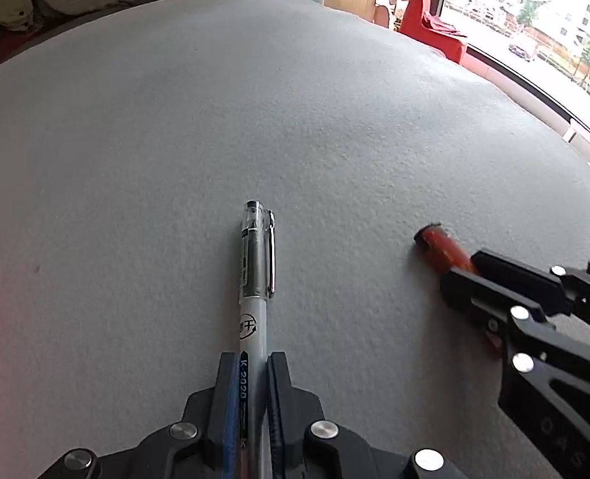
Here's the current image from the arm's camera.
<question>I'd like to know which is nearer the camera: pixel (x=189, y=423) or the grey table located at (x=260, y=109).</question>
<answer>pixel (x=189, y=423)</answer>
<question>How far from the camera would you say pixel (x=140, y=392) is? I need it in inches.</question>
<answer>around 4.6in</answer>
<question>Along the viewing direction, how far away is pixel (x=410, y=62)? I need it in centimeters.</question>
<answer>around 35.0cm</answer>
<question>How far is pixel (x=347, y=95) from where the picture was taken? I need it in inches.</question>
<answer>around 10.7in</answer>
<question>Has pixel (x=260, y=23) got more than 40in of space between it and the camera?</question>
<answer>no</answer>
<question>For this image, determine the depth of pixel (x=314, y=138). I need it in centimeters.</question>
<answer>around 22.7cm</answer>
